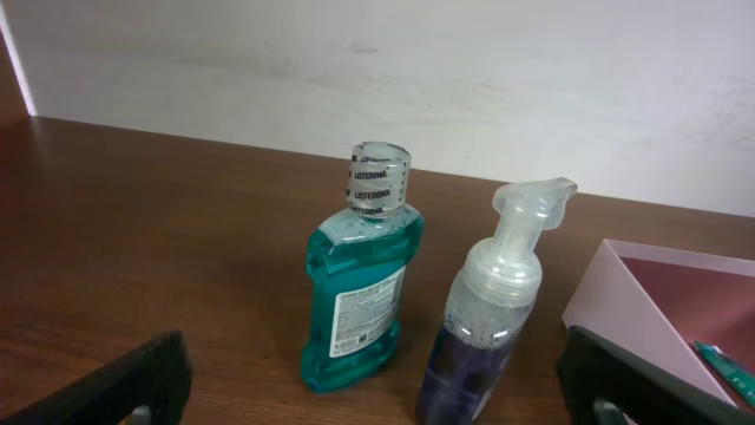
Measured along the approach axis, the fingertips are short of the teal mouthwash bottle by 4.2 inches.
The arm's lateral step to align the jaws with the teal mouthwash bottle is 0.3 inches left.
